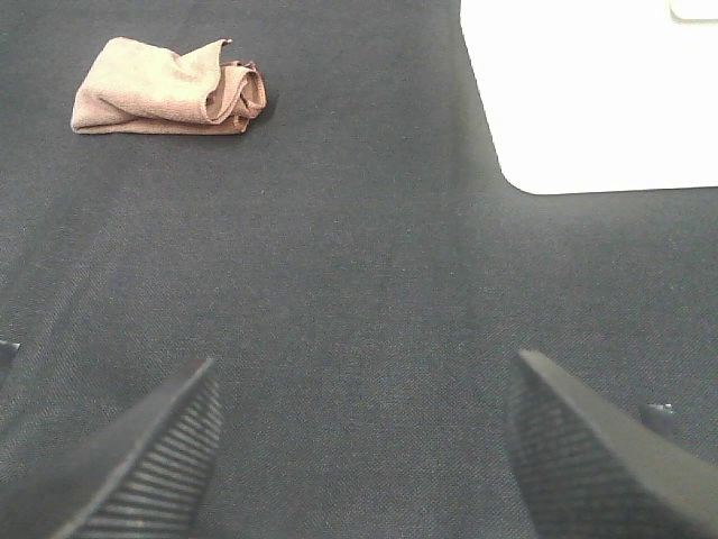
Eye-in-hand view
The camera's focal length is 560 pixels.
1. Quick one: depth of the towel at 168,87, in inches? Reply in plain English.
I'd estimate 20.4 inches.
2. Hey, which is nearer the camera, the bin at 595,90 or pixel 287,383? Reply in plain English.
Looks like pixel 287,383.
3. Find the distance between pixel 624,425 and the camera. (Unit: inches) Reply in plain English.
3.4 inches, roughly.
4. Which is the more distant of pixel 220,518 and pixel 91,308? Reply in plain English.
Pixel 91,308 is farther.
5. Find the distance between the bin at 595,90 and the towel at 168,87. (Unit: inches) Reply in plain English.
approx 15.0 inches
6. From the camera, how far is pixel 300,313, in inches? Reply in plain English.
Its depth is about 16.4 inches.
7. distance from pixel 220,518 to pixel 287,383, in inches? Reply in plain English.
Close to 3.5 inches.
